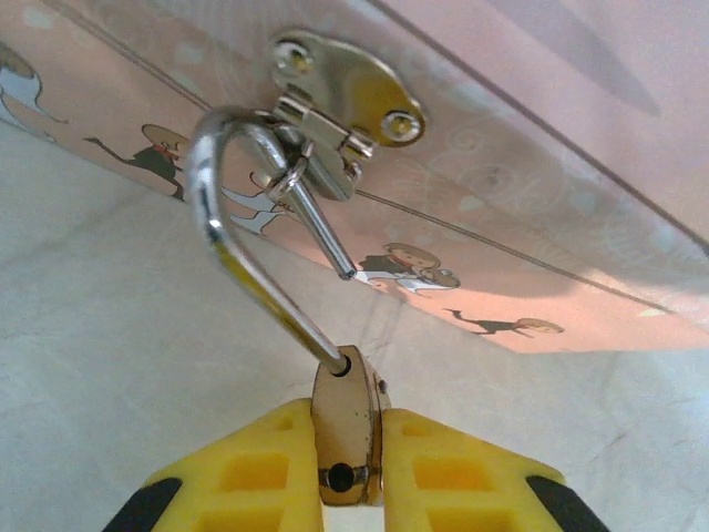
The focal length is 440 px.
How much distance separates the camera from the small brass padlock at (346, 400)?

It's about 8.6 cm away.

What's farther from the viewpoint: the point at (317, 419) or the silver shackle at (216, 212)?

It would be the point at (317, 419).

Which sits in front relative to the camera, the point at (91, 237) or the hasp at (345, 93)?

It's the hasp at (345, 93).

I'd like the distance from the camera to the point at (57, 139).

Approximately 10.3 cm.

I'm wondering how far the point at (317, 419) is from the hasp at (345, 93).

Straight line: 5.9 cm.

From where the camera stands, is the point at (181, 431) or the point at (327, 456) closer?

The point at (327, 456), by the look of it.

